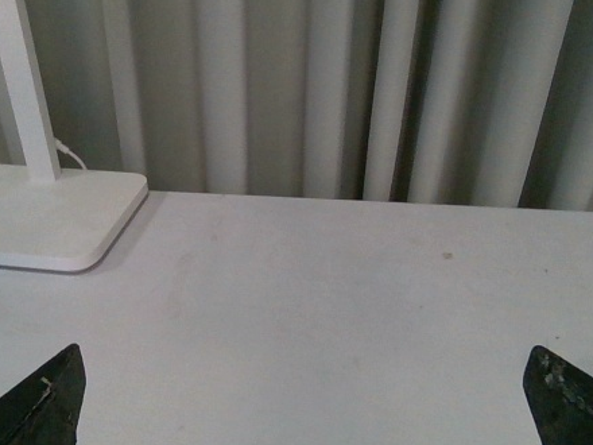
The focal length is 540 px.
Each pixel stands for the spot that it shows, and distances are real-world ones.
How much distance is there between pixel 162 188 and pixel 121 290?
22.5cm

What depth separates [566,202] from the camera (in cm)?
54.2

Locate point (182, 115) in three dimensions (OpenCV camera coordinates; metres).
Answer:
(-0.120, -0.113, 0.562)

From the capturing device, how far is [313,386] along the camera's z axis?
0.323 meters

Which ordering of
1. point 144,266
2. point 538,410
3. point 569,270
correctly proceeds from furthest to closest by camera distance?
point 569,270
point 144,266
point 538,410

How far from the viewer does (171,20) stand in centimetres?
51.4

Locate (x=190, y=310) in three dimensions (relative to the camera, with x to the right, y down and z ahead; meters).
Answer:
(-0.076, 0.063, 0.377)

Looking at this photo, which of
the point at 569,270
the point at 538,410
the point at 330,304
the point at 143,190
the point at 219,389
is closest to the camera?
the point at 538,410

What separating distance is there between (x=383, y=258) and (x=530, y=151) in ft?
0.611

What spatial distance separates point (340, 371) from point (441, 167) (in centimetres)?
27.2

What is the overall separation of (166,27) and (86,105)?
129 millimetres

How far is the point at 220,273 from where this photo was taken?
1.375ft

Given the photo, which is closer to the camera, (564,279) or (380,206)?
(564,279)

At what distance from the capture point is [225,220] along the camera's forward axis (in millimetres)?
495

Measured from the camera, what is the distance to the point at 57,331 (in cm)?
34.7

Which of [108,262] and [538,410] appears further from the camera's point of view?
[108,262]

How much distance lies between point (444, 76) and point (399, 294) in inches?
8.27

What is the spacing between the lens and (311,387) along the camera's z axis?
32.2 cm

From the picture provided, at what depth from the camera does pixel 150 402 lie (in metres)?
0.301

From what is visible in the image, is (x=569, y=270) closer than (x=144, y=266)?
No

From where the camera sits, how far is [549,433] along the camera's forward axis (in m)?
0.095

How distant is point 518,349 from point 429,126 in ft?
0.767

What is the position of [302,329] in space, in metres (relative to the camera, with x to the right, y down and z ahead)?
(0.004, 0.073, 0.367)
